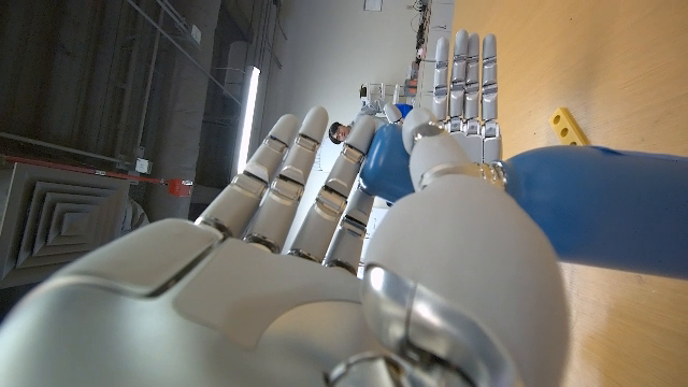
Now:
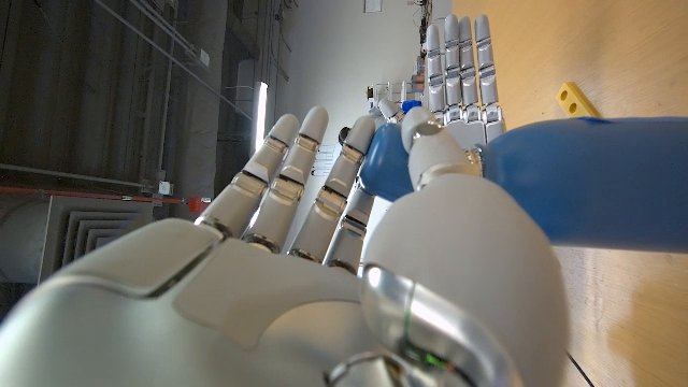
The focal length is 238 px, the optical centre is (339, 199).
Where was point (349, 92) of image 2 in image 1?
[342, 89]
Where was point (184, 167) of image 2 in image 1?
[165, 146]
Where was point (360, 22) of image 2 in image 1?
[359, 19]
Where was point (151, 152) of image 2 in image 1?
[129, 126]
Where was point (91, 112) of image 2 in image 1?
[64, 76]
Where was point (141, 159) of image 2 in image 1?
[118, 133]
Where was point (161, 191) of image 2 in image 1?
[138, 169]
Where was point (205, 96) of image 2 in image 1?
[193, 74]
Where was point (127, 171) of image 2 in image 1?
[101, 144]
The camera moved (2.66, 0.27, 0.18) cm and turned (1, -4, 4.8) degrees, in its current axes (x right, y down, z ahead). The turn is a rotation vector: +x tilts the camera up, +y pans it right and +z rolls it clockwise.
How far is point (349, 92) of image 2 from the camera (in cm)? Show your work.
Same point in image 1: (342, 89)
Lens distortion: small, but non-square pixels can throw off triangulation
Depth by eye ≈ 399.3 cm
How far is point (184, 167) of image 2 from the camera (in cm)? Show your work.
Same point in image 1: (165, 146)
Lens distortion: small
With the camera's turn undone = (165, 146) rotated by (-1, 4, -4.8) degrees = (186, 166)
Shift in x = 186 - 184 = 2 px, too small to triangulate
Depth by eye ≈ 271.4 cm
